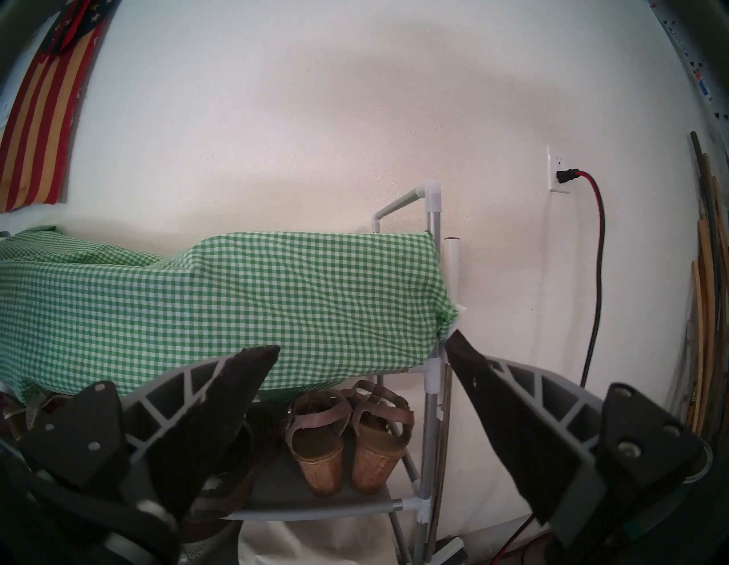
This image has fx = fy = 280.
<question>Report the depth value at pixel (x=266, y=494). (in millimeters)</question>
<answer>About 295 mm</answer>
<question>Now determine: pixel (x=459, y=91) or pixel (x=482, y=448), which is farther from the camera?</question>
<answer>Pixel (x=482, y=448)</answer>
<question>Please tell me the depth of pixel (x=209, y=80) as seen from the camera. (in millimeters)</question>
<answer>About 495 mm</answer>
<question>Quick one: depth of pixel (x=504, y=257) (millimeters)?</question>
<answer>About 597 mm</answer>
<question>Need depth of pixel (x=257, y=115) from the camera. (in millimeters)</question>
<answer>About 513 mm</answer>
